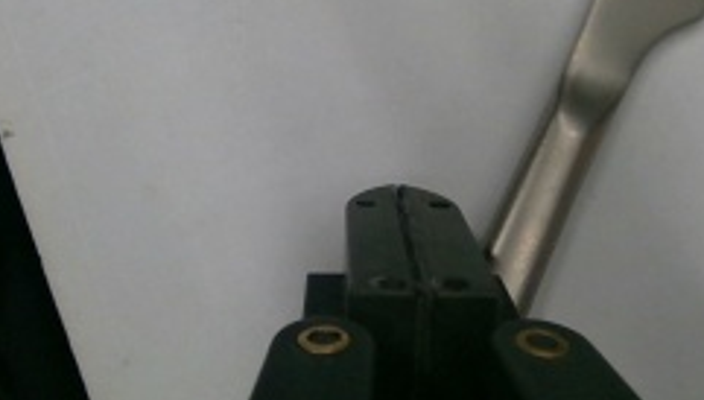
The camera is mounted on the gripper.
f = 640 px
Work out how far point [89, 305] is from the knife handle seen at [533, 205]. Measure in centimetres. 7.9 centimetres.
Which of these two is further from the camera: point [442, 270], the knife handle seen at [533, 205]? The knife handle seen at [533, 205].
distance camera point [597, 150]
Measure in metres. 0.113 metres.
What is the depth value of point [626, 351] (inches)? 4.2 inches.
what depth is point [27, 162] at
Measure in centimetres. 11.7 centimetres.
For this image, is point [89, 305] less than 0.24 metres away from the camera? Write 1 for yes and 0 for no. 1
